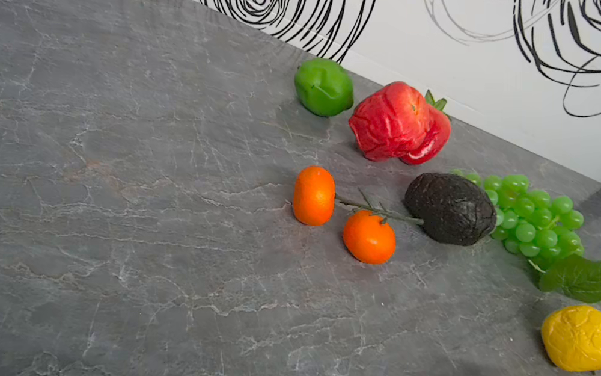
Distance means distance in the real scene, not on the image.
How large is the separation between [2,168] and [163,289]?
12.0cm

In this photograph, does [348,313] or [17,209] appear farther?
[348,313]

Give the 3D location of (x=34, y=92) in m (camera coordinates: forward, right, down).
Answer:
(0.280, -0.193, -0.065)

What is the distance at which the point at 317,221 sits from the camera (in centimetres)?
31.9

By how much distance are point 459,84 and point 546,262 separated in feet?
1.01

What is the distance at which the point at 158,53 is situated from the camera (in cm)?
38.1

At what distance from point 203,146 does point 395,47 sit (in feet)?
1.26

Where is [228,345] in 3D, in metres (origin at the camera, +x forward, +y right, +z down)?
(0.234, -0.044, 0.088)

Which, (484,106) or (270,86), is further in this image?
(484,106)

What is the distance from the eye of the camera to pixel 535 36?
0.62m

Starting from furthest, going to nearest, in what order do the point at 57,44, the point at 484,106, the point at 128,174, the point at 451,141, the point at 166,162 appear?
the point at 484,106, the point at 451,141, the point at 57,44, the point at 166,162, the point at 128,174

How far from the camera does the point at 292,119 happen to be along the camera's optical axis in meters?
0.42

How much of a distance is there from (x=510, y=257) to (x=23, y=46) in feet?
1.65

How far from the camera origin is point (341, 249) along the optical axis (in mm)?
333

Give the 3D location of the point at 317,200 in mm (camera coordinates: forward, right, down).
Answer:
(308, 11, 10)

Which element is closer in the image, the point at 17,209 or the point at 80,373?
the point at 80,373

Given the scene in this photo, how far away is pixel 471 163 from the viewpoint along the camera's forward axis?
1.839 feet

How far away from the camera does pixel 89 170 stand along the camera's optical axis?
0.861 feet

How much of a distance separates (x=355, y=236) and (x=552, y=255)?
0.25m

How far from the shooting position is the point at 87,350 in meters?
0.20

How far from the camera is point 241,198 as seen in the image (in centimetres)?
31.5

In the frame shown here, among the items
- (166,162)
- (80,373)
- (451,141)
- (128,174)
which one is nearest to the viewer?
(80,373)

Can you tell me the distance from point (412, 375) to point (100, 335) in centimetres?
21.0
